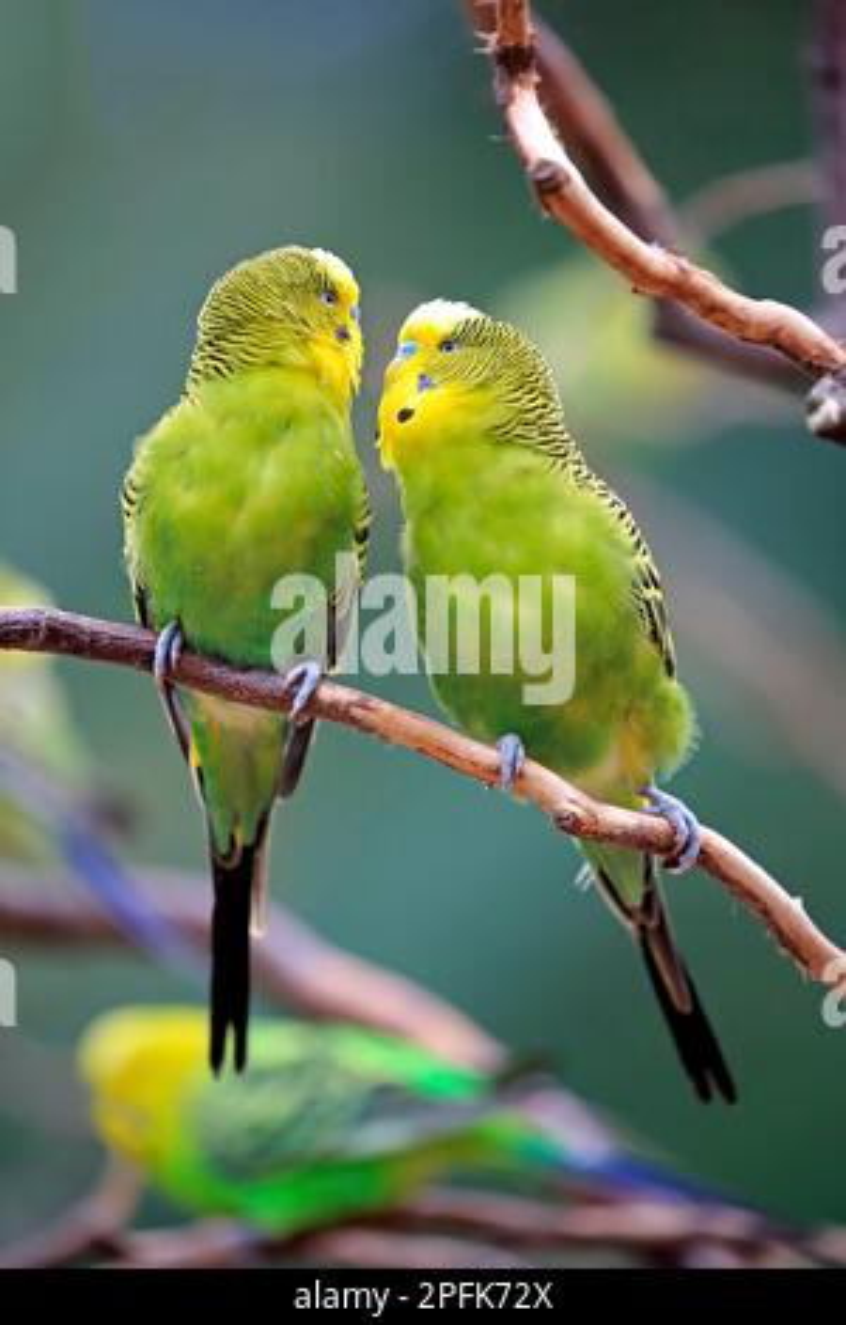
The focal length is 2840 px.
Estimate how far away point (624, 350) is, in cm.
81.7
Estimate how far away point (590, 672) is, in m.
0.620
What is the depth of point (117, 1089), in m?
0.802
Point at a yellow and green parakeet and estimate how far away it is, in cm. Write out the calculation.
Location: (238, 551)
Opposite edges: (215, 1069), (272, 252)
Size in the image = sqrt((272 - 215)**2 + (1069 - 252)**2) = 819 px
Actual size ~ 18.0 cm
Distance = focal length * actual size / size in the image = 2840 * 18.0 / 819 = 62.4 cm
